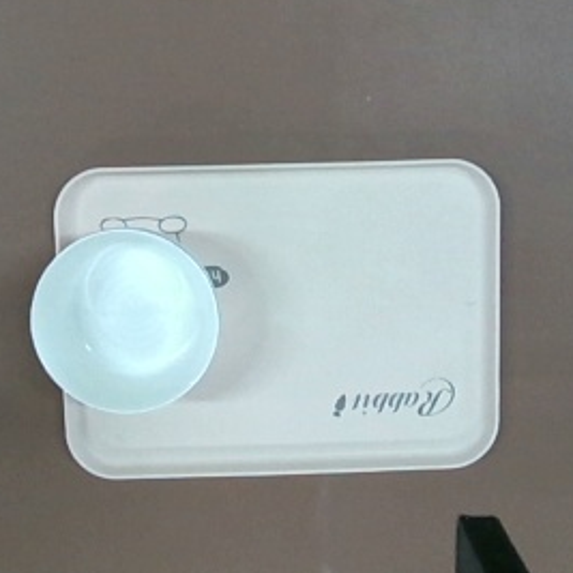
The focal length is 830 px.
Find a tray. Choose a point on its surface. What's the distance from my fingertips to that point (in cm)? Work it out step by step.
Where the fingertips would meet: pixel (214, 534), depth ≈ 16.4 cm
Tray: pixel (353, 273), depth ≈ 58.1 cm
Forward = object depth − fingertip depth = 58.1 − 16.4 = 41.7 cm
Right of the fingertips ≈ 7.1 cm
Down from the fingertips ≈ -2.5 cm
Total distance = √(forward² + right² + down²) = √(41.7² + 7.1² + (-2.5)²) = 42.4 cm
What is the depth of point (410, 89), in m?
0.570
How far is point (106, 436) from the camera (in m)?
0.591
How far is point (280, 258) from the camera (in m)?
0.580
